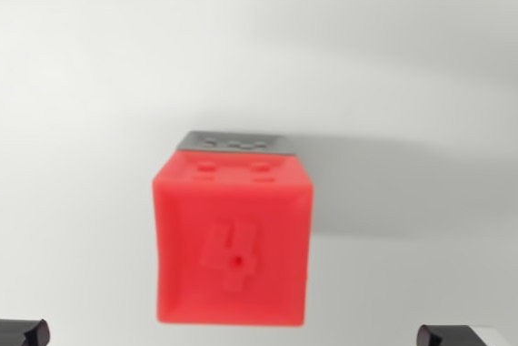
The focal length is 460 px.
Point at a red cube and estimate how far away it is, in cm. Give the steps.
Pixel: (234, 193)
Edge pixels: (156, 226), (309, 231)
Span in the image = √((309 - 156)² + (231 - 226)²) = 153 px
Real span ≈ 5.3 cm
Depth = focal length × real span / span in the image = 460 × 5.3 / 153 = 15.9 cm
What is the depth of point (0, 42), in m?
0.238
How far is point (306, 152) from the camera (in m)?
0.253
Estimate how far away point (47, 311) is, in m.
0.281
